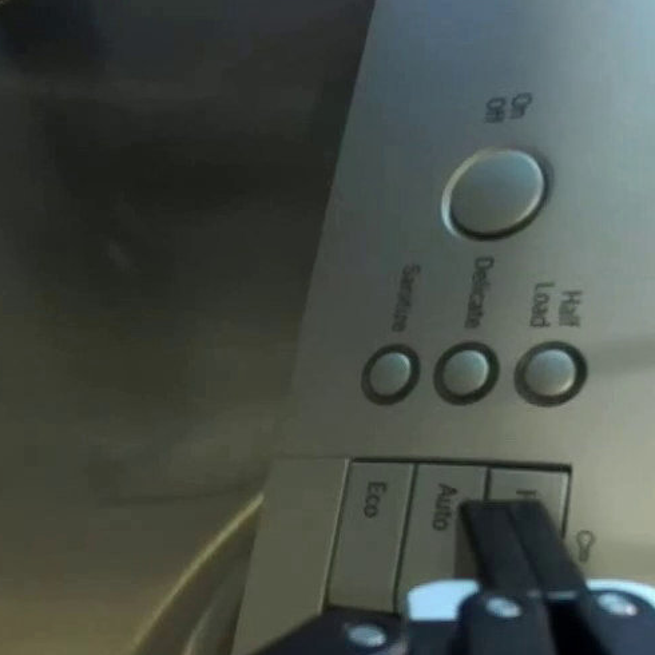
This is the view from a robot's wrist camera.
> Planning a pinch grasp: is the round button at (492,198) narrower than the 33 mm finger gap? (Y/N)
Y.
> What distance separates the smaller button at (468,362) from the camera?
Estimated at 19.4 cm.
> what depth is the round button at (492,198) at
20.5 cm.
